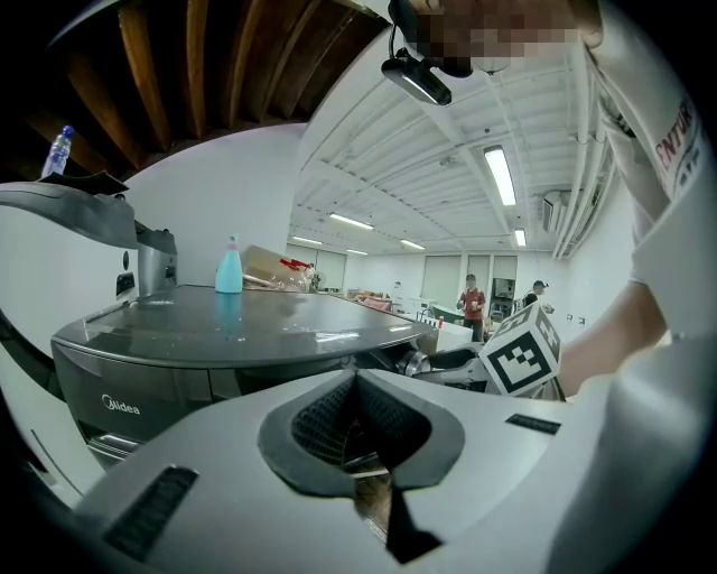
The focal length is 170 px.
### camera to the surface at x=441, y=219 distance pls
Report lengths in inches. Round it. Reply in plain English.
The camera sees the surface at x=441, y=219 at a depth of 139 in.

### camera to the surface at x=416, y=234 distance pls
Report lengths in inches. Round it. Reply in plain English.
The camera sees the surface at x=416, y=234 at a depth of 176 in.

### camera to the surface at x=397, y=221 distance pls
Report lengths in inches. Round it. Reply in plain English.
The camera sees the surface at x=397, y=221 at a depth of 160 in.

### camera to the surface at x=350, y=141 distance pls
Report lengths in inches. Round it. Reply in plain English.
The camera sees the surface at x=350, y=141 at a depth of 67 in.

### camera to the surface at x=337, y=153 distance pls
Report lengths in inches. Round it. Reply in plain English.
The camera sees the surface at x=337, y=153 at a depth of 77 in.

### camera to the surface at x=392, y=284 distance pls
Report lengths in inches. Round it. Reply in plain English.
The camera sees the surface at x=392, y=284 at a depth of 201 in.

